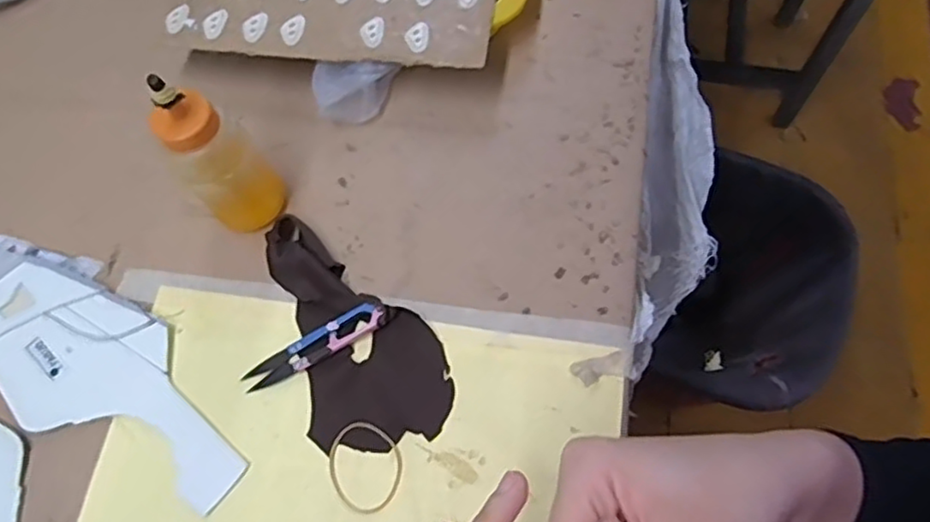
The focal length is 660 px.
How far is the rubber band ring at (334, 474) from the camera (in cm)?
39.7
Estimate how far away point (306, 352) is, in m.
0.417
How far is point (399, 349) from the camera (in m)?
0.419
